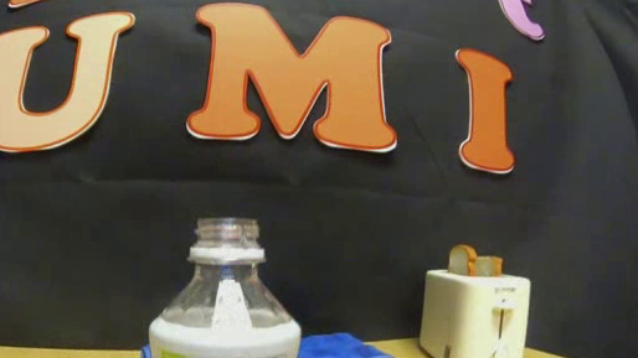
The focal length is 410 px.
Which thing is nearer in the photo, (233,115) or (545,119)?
(233,115)

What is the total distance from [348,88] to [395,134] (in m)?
0.14

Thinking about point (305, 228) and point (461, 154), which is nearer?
point (305, 228)

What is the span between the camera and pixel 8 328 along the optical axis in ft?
1.70

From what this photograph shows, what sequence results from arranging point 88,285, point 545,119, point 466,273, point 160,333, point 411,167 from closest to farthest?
1. point 160,333
2. point 88,285
3. point 466,273
4. point 411,167
5. point 545,119

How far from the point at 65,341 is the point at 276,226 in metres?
0.47

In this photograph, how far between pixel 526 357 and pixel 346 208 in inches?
19.35

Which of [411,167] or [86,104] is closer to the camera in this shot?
[86,104]

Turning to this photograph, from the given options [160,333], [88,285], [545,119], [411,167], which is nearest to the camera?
[160,333]

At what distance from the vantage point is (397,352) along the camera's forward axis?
0.69 metres

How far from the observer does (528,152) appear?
0.92m

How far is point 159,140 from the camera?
25.97 inches

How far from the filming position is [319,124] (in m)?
0.75

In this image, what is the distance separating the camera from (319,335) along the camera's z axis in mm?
709

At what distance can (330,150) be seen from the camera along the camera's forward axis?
756 millimetres

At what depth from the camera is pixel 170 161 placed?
0.66 m

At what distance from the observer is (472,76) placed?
890 millimetres

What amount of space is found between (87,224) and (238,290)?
23.00 inches

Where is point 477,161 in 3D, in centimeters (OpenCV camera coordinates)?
(36.1, -6.3, 86.5)

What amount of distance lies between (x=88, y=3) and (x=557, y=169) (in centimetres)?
117.9

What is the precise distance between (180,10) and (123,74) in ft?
0.65

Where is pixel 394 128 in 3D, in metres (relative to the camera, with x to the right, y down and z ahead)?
(0.155, -0.123, 0.809)

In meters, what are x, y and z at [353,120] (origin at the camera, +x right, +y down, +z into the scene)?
(0.069, -0.130, 0.771)
